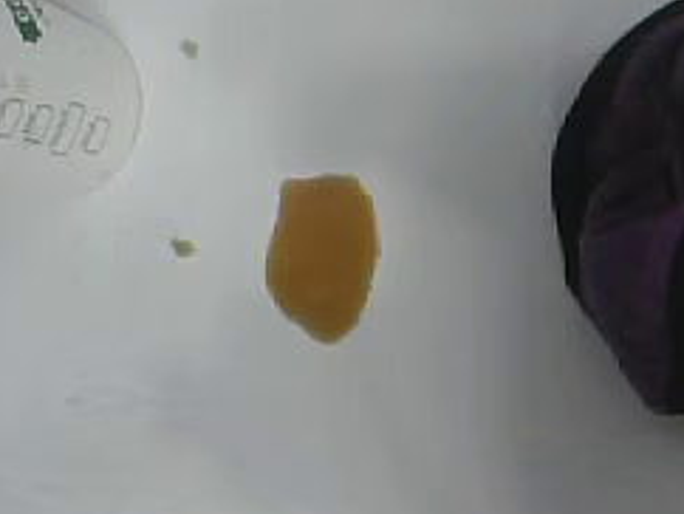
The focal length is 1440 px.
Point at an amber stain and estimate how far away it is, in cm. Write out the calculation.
Position in the image: (326, 235)
Edges: (308, 333), (338, 175)
Span in the image = sqrt((338 - 308)^2 + (333 - 175)^2) = 161 px
Actual span: about 4.7 cm
Depth = focal length * actual span / span in the image = 1440 * 4.7 / 161 = 42.0 cm
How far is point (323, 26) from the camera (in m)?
0.43
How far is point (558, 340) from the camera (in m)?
0.38
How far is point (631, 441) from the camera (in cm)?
36.1
